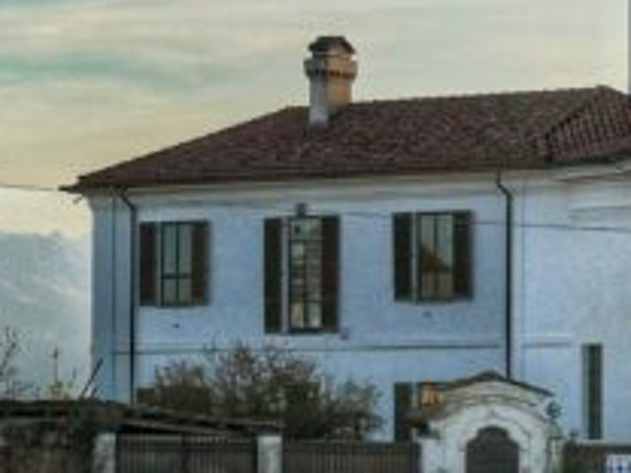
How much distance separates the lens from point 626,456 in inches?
2745

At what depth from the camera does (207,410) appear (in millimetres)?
78176

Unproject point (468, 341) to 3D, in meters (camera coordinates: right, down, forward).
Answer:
(3.02, 2.06, 80.01)

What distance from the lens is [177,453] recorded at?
69.9m

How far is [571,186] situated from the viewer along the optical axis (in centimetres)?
7799

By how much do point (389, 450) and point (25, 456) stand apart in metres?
6.25

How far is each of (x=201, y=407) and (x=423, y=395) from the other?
4290 millimetres

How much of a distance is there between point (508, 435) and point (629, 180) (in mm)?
8055

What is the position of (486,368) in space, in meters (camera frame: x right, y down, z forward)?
(3.36, 2.59, 79.71)

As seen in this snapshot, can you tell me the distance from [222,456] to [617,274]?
33.4 feet

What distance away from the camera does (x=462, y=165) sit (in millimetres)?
79798

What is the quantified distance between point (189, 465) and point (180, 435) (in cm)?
151

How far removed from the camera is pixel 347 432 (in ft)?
255

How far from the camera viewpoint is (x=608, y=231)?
76.8 m

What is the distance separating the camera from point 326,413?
7711 centimetres

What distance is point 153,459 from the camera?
6994cm

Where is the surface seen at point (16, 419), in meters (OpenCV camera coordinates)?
(-5.18, 3.18, 70.49)
